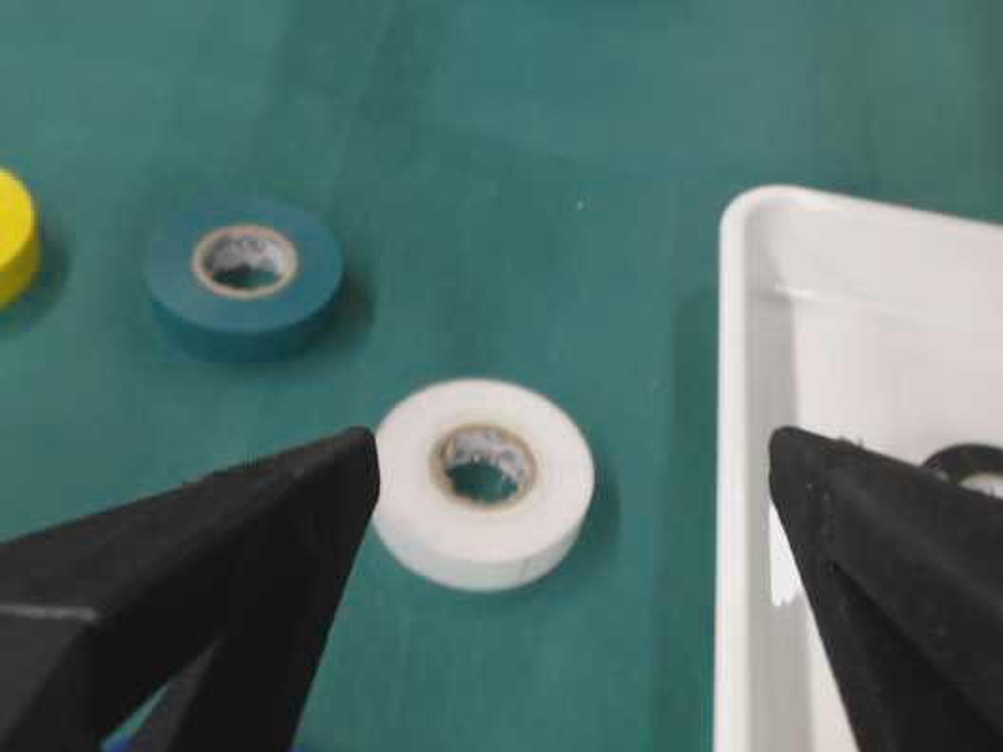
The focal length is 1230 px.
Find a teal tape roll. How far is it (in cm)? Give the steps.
Pixel: (242, 274)
Endpoints: (147, 279), (340, 279)
Span in the image = 340 - 147 = 193 px
True span ≈ 6.7 cm
Distance = focal length · true span / span in the image = 1230 · 6.7 / 193 = 42.7 cm
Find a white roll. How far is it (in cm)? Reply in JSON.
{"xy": [458, 540], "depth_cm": 39.0}
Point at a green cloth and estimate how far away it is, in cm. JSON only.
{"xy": [521, 122], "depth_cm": 55.6}
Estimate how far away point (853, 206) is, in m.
0.501
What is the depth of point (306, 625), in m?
0.132
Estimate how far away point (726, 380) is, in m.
0.429
